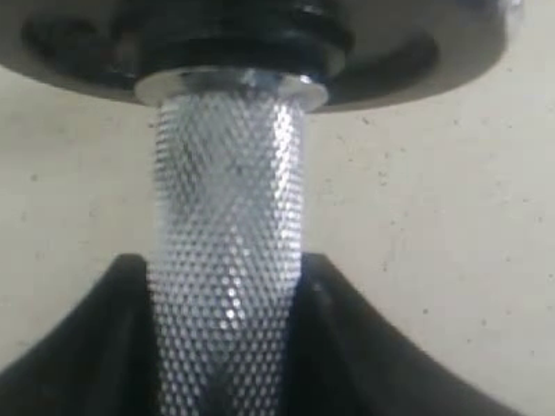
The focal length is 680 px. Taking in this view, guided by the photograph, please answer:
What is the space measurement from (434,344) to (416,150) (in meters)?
0.05

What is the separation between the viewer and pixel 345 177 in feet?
0.63

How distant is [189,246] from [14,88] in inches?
3.75

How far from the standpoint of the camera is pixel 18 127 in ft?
0.55

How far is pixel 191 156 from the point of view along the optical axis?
3.88 inches

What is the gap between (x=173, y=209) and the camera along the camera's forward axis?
10.0cm

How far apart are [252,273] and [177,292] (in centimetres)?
1.1

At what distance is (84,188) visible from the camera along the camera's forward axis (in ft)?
0.56

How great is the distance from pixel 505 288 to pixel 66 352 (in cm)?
14.9

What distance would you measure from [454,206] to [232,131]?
12.0 cm

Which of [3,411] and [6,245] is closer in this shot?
[3,411]

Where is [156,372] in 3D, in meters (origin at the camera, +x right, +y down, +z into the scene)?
(-0.017, 0.023, 0.100)

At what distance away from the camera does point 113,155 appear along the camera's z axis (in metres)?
0.17

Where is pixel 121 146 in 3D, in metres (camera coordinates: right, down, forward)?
(-0.040, -0.016, 0.174)

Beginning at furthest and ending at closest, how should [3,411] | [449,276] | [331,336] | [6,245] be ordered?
[449,276]
[6,245]
[331,336]
[3,411]

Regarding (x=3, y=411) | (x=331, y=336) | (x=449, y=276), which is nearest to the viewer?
(x=3, y=411)

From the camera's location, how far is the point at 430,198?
0.20 meters

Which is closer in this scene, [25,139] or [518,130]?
[25,139]

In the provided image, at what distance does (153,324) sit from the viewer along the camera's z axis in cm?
10.1

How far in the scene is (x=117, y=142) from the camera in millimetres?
174

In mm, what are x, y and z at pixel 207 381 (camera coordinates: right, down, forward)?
(-10, 24, 97)

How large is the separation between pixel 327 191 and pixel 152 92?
9.5 cm

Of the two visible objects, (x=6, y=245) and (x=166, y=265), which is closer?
(x=166, y=265)
